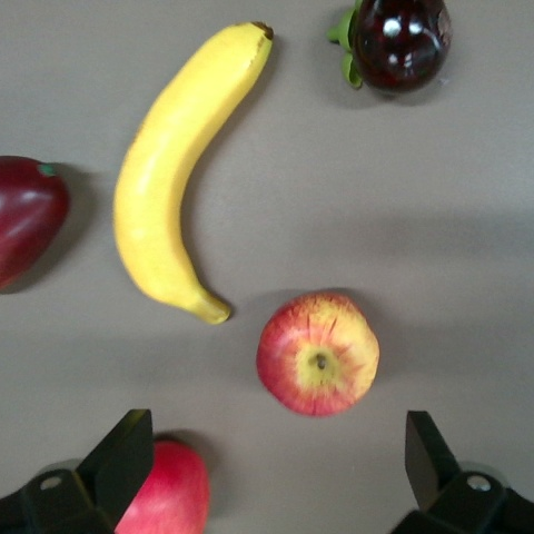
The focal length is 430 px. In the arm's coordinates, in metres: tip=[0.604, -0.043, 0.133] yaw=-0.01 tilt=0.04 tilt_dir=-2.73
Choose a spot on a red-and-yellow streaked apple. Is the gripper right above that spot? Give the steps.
Red-and-yellow streaked apple: pixel (317, 354)
Where the gripper would land: (293, 366)
Error right in the image ≈ 0.014 m
Error up in the image ≈ 0.006 m
Image right, in the arm's axes = (cos(yaw), sin(yaw)) = (cos(-0.01), sin(-0.01)) = (1.000, -0.010)
Image up, in the arm's axes = (-sin(yaw), cos(yaw)) = (0.010, 1.000)
Move = error right * image right + error up * image up = 0.014 * (1.000, -0.010) + 0.006 * (0.010, 1.000) = (0.014, 0.006) m
Target = tip + move = (0.604, -0.043) + (0.014, 0.006) = (0.618, -0.037) m
Length of the move = sqrt(0.014^2 + 0.006^2) = 0.015 m
Lined up (within 0.02 m)? 0.015 < 0.02, so yes
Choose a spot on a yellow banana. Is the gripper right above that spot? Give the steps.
Yellow banana: pixel (172, 169)
Where the gripper would land: (293, 366)
Error right in the image ≈ -0.072 m
Error up in the image ≈ 0.114 m
Image right, in the arm's axes = (cos(yaw), sin(yaw)) = (cos(-0.01), sin(-0.01)) = (1.000, -0.010)
Image up, in the arm's axes = (-sin(yaw), cos(yaw)) = (0.010, 1.000)
Move = error right * image right + error up * image up = -0.072 * (1.000, -0.010) + 0.114 * (0.010, 1.000) = (-0.071, 0.115) m
Target = tip + move = (0.604, -0.043) + (-0.071, 0.115) = (0.533, 0.072) m
Length of the move = sqrt((-0.071)^2 + 0.115^2) = 0.135 m
Lined up (within 0.02 m)? 0.135 >= 0.02, so no
